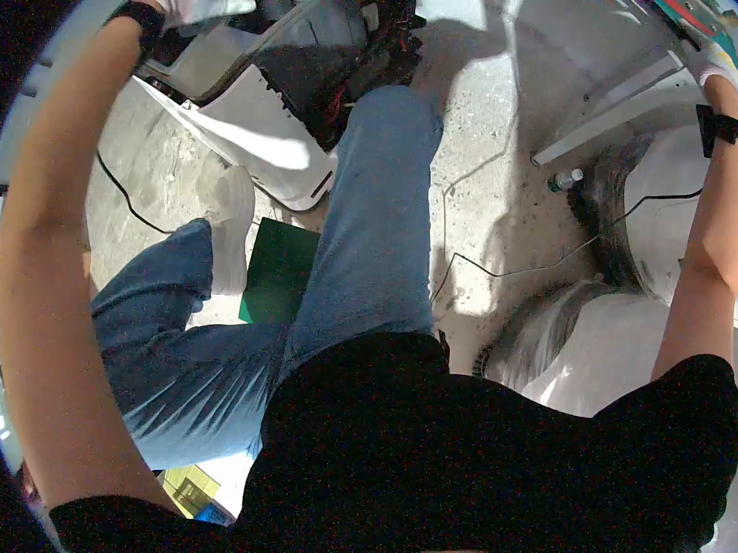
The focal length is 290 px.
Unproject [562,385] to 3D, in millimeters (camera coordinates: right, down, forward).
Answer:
(410, 233, 475)

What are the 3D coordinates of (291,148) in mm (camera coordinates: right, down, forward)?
(-164, -258, 524)

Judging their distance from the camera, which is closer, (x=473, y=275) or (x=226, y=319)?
(x=473, y=275)

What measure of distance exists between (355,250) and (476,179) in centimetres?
61.6

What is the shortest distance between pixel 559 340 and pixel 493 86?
870 millimetres

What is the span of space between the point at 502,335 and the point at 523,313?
9.4 centimetres

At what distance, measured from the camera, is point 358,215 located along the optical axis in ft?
1.287

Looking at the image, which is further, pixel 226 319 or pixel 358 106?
pixel 226 319

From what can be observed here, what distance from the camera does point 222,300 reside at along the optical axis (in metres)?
0.929

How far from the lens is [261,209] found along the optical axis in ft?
2.931

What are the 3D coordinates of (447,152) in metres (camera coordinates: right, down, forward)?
(0.239, -0.399, 0.826)

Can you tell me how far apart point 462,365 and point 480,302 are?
21.1 centimetres

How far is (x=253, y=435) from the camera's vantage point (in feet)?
0.974

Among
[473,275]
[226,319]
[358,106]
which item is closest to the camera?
[358,106]

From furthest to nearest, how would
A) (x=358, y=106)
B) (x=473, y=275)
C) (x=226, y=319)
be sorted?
(x=226, y=319) > (x=473, y=275) > (x=358, y=106)

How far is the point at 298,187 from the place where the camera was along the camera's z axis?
2.284 feet

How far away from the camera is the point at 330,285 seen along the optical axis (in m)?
0.399

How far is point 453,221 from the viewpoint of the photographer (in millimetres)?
833

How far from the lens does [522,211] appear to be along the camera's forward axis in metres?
0.811

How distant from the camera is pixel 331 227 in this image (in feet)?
1.305

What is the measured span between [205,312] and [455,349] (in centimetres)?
88.3

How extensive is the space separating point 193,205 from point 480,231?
1.039 meters
